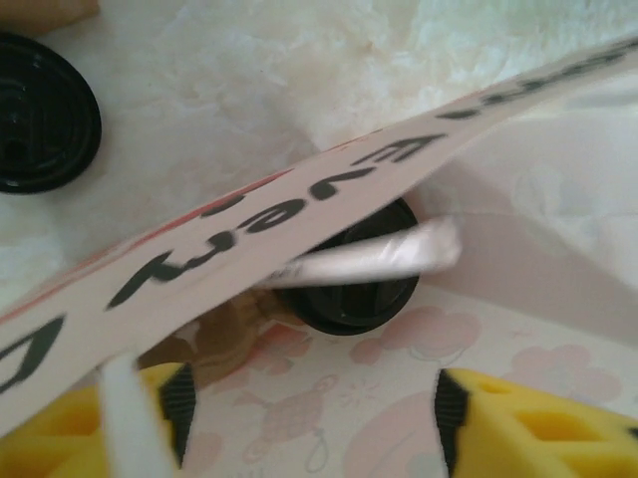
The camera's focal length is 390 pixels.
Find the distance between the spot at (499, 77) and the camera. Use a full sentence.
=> The spot at (499, 77) lies at roughly 380 millimeters from the camera.
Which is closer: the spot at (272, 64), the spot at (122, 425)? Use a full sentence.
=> Of the two, the spot at (272, 64) and the spot at (122, 425), the one nearest the camera is the spot at (122, 425).
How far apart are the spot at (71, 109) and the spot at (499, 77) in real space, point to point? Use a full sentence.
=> The vector from the spot at (71, 109) to the spot at (499, 77) has a length of 370 millimeters.
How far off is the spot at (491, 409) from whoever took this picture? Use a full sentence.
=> The spot at (491, 409) has a depth from the camera of 71 millimeters.
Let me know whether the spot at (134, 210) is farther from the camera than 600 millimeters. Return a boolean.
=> false
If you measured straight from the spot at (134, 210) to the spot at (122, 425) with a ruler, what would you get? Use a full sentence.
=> A straight line from the spot at (134, 210) to the spot at (122, 425) would be 246 millimeters long.
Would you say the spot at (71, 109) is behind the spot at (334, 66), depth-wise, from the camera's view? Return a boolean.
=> false
